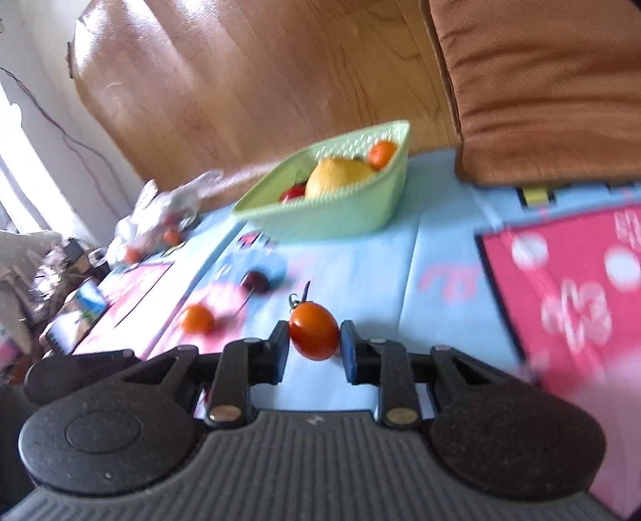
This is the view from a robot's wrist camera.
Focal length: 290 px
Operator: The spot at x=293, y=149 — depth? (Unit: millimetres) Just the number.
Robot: 456
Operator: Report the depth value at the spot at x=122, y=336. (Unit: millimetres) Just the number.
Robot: 320
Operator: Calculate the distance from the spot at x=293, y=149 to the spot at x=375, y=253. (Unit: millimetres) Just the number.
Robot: 295
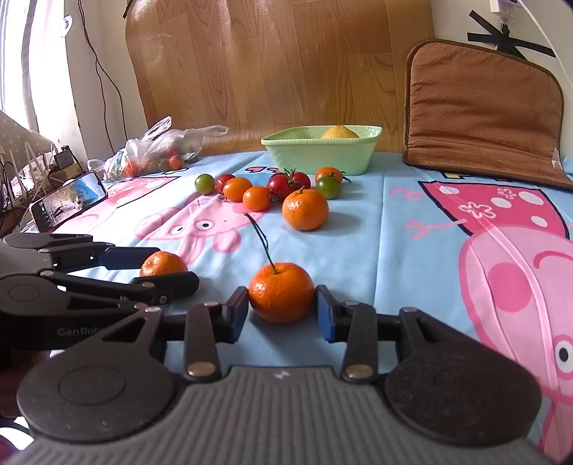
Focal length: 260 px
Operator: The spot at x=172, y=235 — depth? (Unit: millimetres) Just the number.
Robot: 265
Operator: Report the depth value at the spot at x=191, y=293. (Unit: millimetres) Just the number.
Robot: 176
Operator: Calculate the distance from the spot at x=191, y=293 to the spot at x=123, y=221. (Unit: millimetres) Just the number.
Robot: 214
